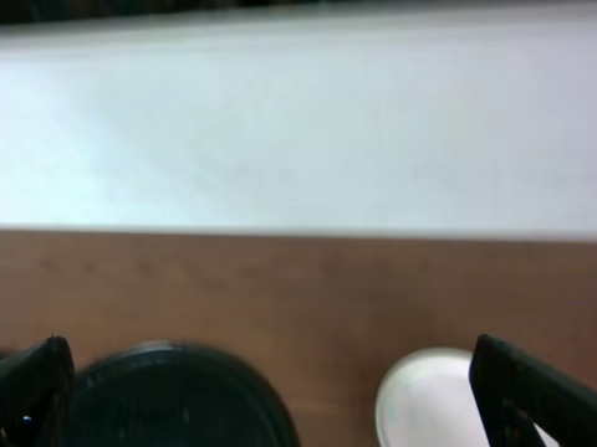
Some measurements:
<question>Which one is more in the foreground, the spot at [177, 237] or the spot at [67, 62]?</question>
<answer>the spot at [67, 62]</answer>
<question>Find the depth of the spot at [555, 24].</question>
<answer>approximately 0.55 metres</answer>
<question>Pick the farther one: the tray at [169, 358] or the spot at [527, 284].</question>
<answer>the spot at [527, 284]</answer>
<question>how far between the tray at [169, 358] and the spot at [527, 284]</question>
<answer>approximately 0.57 metres</answer>
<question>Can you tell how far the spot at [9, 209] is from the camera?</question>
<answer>approximately 0.81 metres</answer>
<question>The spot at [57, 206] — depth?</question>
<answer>approximately 0.80 metres</answer>
